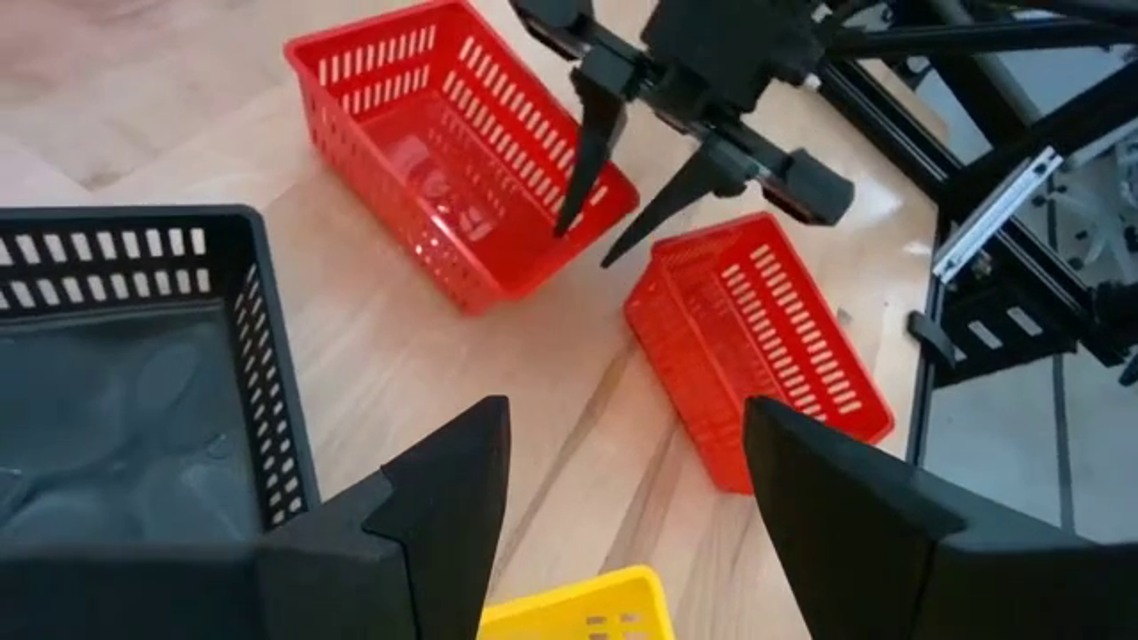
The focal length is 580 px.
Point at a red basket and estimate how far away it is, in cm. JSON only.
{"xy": [440, 127], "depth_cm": 33.9}
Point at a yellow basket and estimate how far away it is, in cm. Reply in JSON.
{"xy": [610, 607], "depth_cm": 23.1}
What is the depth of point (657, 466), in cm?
31.5
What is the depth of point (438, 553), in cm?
6.9
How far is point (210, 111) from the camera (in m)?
0.279
